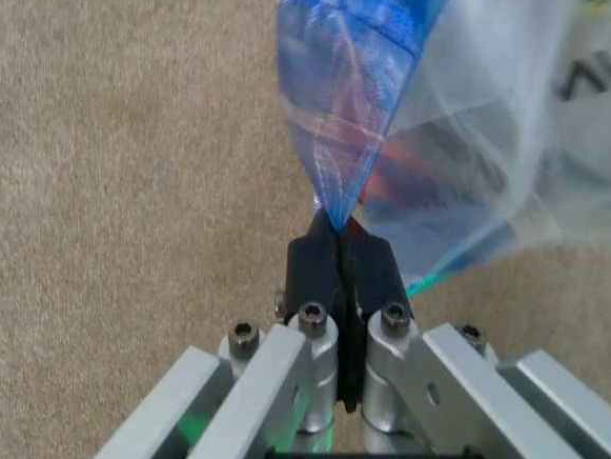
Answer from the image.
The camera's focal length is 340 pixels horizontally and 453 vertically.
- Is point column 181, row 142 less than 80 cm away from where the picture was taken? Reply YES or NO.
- YES
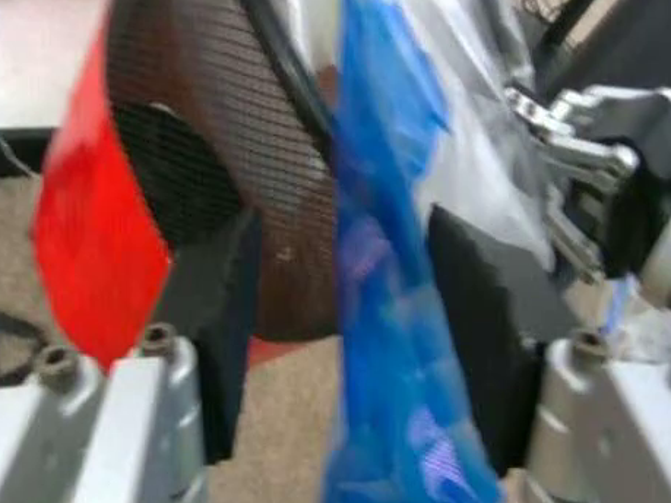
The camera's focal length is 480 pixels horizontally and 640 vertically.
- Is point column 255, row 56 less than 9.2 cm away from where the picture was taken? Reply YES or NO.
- NO
